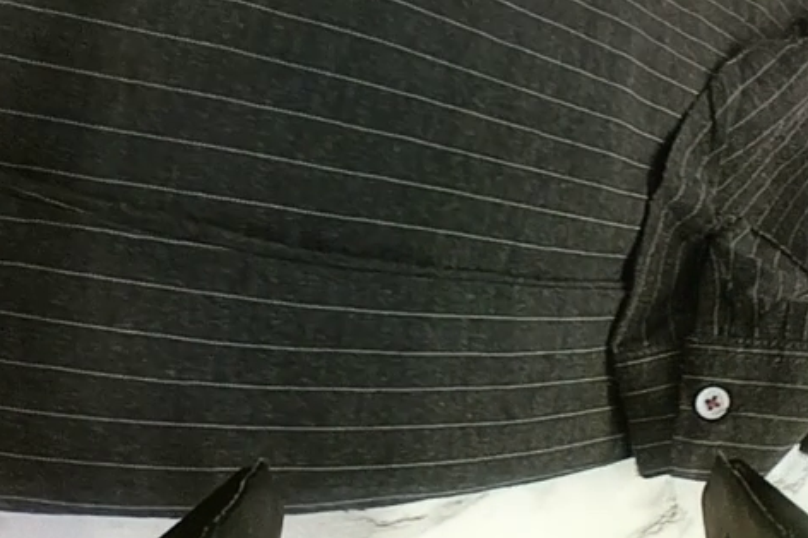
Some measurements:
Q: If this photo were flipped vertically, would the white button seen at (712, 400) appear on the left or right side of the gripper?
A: right
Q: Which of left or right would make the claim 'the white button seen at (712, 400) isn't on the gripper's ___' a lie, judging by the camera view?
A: right
